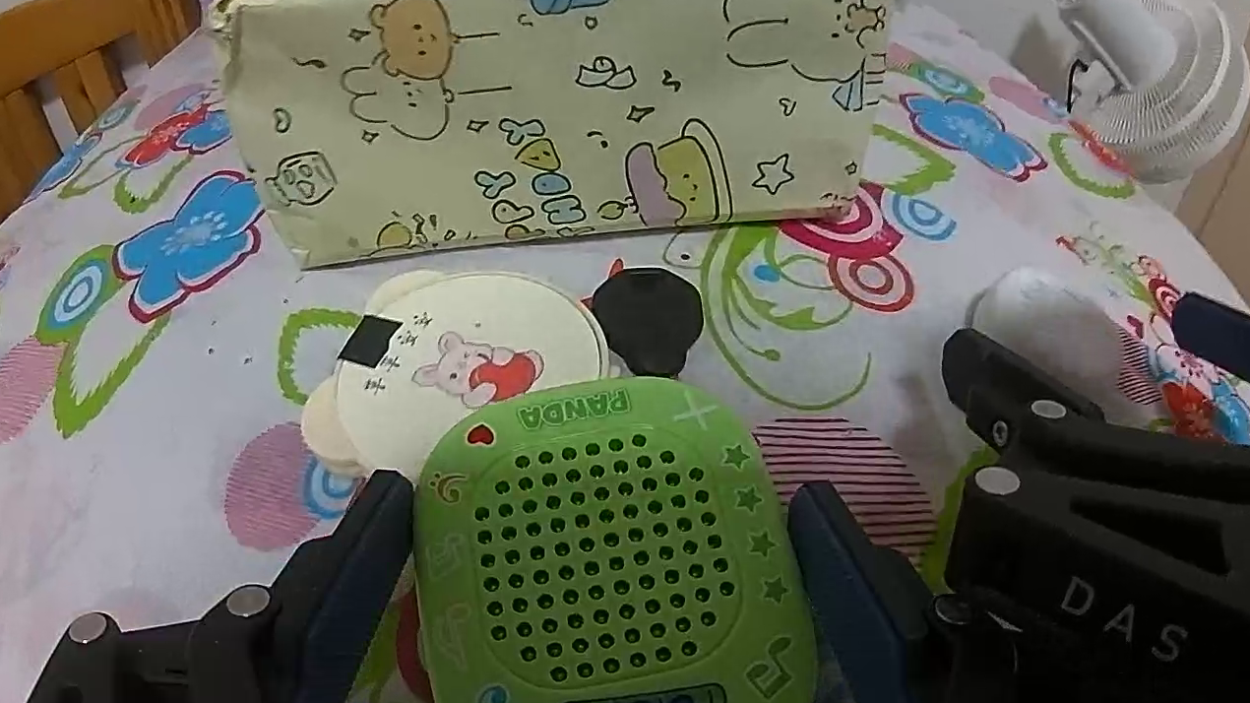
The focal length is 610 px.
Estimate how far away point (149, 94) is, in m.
0.359
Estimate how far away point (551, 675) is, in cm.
9.3
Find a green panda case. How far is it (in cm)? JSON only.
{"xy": [612, 607], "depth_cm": 10.0}
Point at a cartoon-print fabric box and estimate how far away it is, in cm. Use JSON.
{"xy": [551, 87], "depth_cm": 15.1}
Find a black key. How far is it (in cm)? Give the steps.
Position in the image: (650, 311)
Edge pixels: (594, 292), (693, 344)
Span in pixels = √((693 - 594)² + (344 - 292)²) = 112 px
Physical span ≈ 3.2 cm
Depth = focal length × physical span / span in pixels = 610 × 3.2 / 112 = 17.4 cm
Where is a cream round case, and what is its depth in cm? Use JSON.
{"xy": [464, 367], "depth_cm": 15.1}
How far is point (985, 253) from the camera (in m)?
0.191
